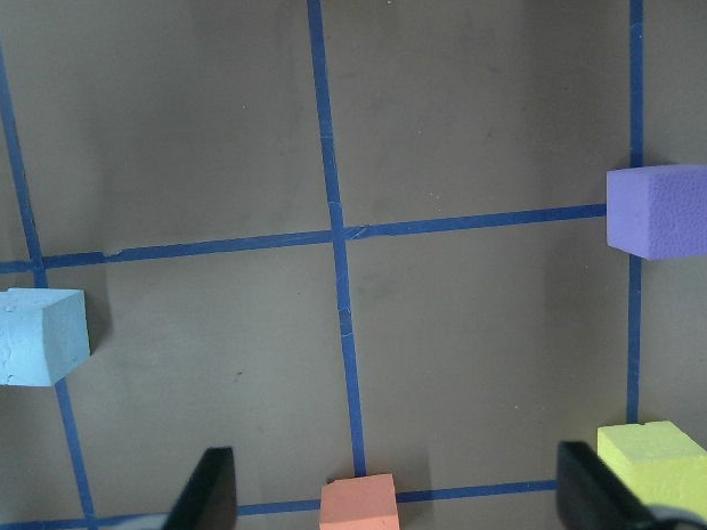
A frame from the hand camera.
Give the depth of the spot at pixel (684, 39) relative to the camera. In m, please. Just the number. 0.390
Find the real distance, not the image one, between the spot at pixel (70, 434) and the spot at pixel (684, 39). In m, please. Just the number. 0.583
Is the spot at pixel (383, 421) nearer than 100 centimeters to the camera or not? Yes.
